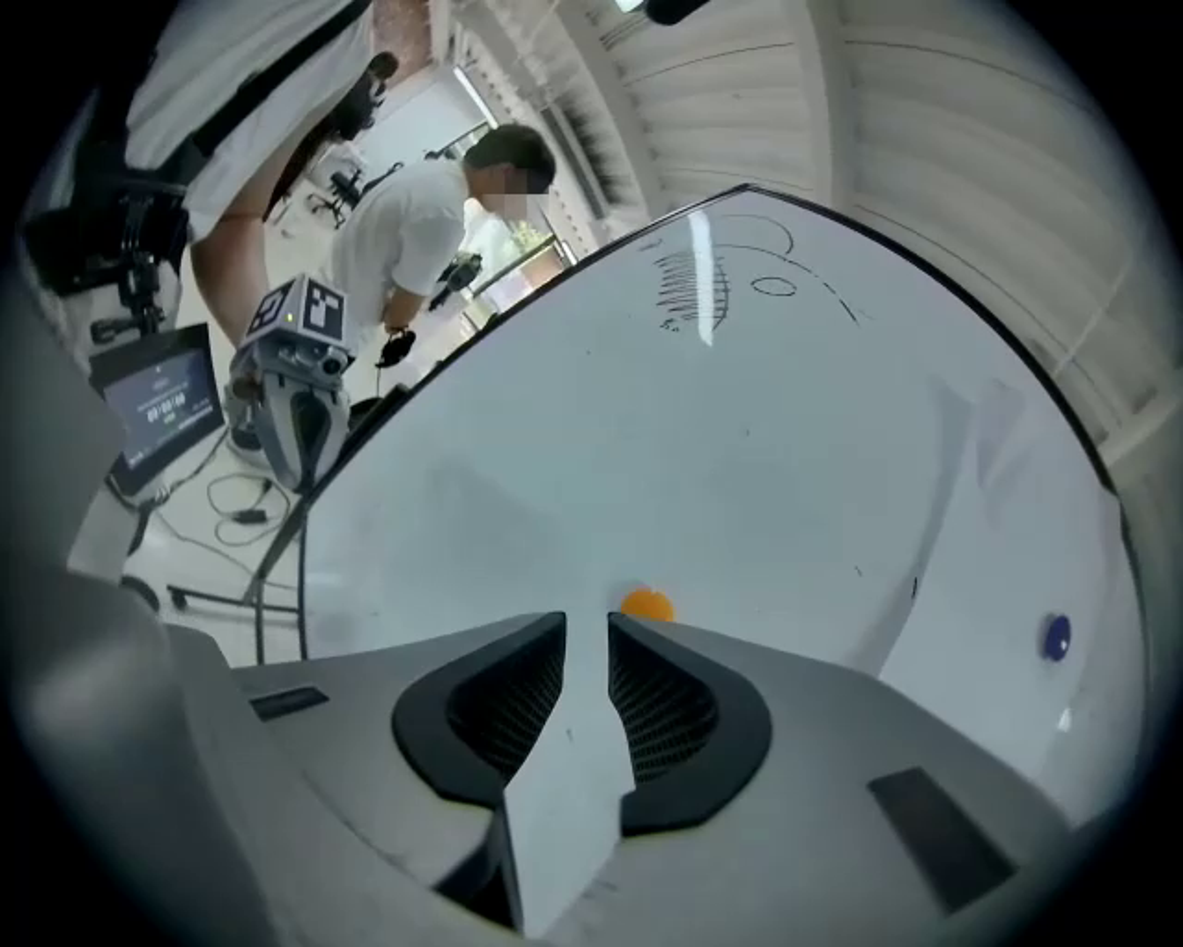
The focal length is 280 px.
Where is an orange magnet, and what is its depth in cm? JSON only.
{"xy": [646, 603], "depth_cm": 15.6}
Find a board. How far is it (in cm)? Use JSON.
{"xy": [740, 444], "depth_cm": 17.1}
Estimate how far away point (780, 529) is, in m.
0.145
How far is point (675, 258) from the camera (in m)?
0.257
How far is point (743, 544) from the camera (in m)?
0.150
